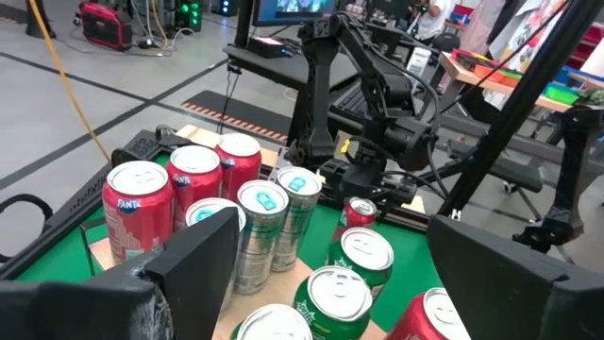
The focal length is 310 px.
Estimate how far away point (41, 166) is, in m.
1.84
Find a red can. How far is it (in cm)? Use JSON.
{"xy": [137, 188], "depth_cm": 29.9}
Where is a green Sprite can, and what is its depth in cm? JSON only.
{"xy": [361, 253], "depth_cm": 30.0}
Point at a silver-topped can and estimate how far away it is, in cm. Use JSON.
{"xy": [260, 195], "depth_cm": 31.6}
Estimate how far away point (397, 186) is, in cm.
54.5
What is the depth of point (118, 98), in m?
2.68
